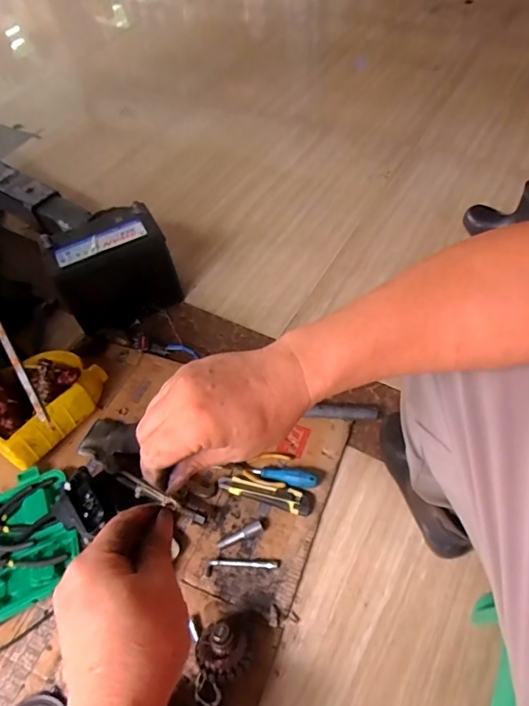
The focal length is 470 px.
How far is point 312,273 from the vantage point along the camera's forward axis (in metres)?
1.12

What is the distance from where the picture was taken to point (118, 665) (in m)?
0.23

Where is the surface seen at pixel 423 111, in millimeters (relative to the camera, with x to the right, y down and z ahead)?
(493, -749, 1474)

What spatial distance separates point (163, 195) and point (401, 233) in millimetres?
672

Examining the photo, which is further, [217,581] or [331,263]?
[331,263]

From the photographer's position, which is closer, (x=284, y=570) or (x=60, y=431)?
(x=284, y=570)

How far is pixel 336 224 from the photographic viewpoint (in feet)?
3.97

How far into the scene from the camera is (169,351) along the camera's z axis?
3.323 feet

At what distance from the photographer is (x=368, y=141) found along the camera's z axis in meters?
1.46

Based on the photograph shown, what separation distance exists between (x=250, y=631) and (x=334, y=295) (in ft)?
2.26

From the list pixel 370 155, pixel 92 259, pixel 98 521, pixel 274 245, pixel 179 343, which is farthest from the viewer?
pixel 370 155

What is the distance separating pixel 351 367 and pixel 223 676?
528mm

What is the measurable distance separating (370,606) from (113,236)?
80.6 centimetres

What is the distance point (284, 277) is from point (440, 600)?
2.306 ft

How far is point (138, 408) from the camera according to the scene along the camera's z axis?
36.64 inches

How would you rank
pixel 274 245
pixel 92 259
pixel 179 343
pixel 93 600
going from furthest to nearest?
pixel 274 245 → pixel 179 343 → pixel 92 259 → pixel 93 600

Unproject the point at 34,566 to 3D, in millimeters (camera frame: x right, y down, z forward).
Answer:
(-362, 336, 747)

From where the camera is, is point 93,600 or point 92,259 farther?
point 92,259

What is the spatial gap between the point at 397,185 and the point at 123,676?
4.298ft

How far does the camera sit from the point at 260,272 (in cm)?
113.2

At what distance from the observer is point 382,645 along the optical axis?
2.217ft

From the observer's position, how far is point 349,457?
847 millimetres

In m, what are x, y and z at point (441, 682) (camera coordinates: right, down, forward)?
(0.239, 0.444, 0.641)
